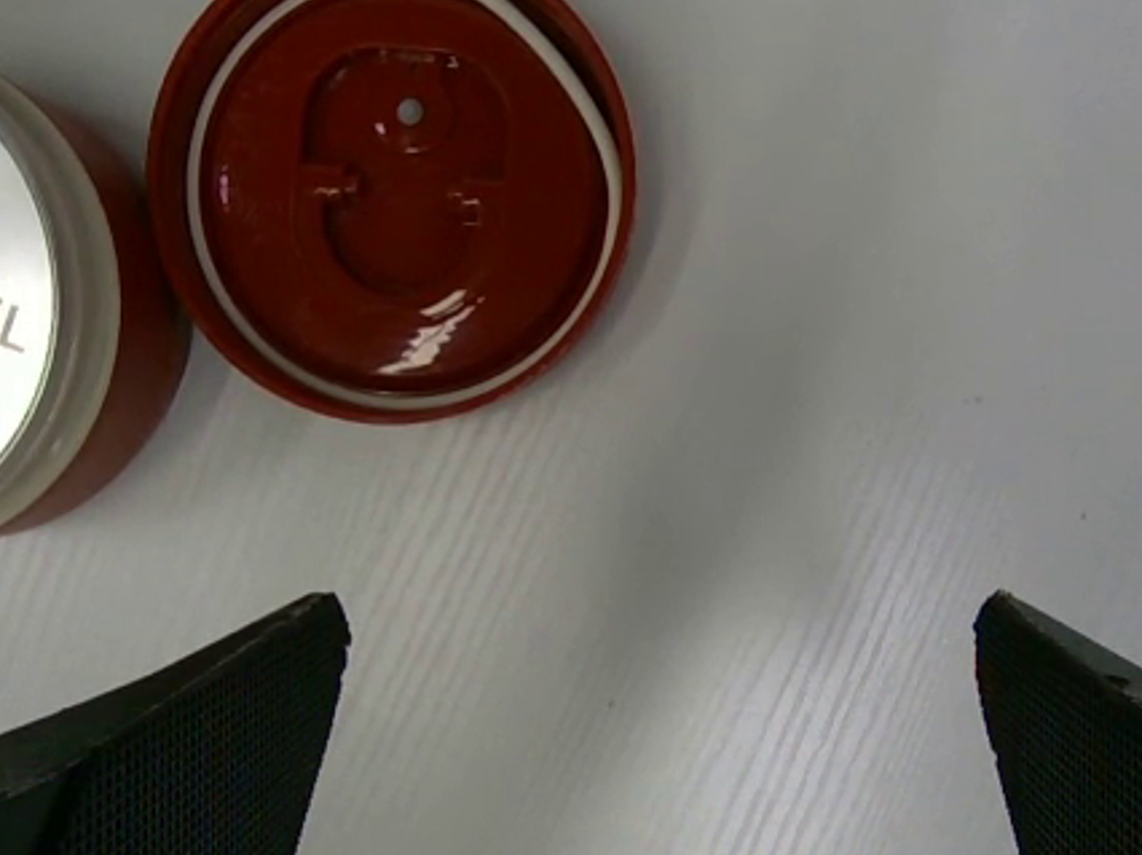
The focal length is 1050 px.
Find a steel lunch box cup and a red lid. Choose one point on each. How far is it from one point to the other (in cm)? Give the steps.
Steel lunch box cup: at (1, 325), depth: about 26.0 cm
Red lid: at (395, 159), depth: about 25.6 cm
Offset across the image: about 10.8 cm
Depth offset = 26.0 - 25.6 = 0.4 cm
Straight-line distance = sqrt(offset across the image^2 + depth offset^2) = sqrt(10.8^2 + 0.4^2) = 10.8 cm
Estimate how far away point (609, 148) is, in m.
0.254
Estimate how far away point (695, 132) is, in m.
0.265
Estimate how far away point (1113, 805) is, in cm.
10.4
